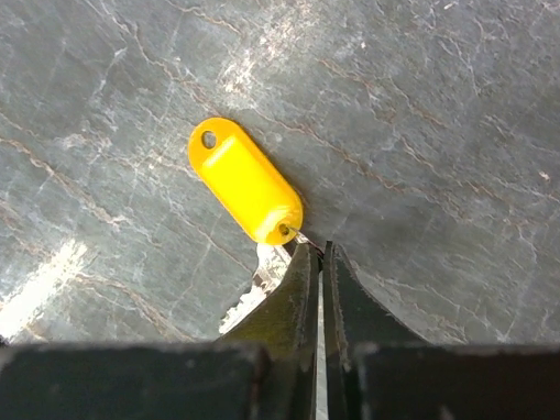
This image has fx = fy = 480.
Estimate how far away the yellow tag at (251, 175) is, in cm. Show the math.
True size: about 2.0 cm
Edge pixels: (221, 201), (268, 162)
Apparent size = sqrt((268 - 221)^2 + (201 - 162)^2) = 61 px
Distance from the camera = focal length * true size / apparent size = 480 * 2.0 / 61 = 15.7 cm
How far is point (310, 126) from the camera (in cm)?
15.4
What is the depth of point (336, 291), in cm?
10.4
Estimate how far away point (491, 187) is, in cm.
15.1
